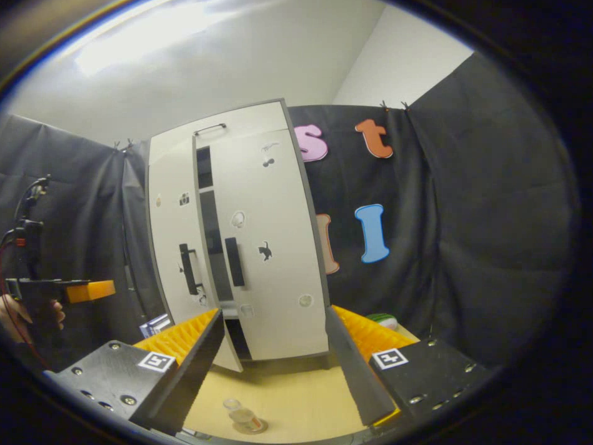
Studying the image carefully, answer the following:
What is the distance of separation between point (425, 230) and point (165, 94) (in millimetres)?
2481

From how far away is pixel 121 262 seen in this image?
0.749 m

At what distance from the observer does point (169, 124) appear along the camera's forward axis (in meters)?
1.741

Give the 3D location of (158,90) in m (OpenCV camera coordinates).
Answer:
(-1.258, -1.473, 1.175)

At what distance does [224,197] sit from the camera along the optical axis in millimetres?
551

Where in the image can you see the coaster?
(248, 427)

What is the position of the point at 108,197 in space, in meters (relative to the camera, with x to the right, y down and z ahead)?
(-0.978, -0.161, 0.702)

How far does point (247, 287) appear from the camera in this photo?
53.8 centimetres

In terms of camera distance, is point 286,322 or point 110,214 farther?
point 110,214

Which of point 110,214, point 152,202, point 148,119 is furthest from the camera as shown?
point 148,119

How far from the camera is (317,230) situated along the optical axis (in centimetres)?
55.4

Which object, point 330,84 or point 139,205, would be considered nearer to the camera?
point 139,205

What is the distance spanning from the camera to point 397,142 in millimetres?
955

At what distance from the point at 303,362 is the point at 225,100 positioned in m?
2.564

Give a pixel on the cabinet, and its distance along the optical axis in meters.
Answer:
[247,247], 0.545 meters

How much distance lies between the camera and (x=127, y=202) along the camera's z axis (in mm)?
796

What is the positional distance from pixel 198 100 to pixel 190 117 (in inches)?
11.55

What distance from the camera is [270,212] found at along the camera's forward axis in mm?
552

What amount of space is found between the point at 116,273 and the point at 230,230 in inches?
31.86
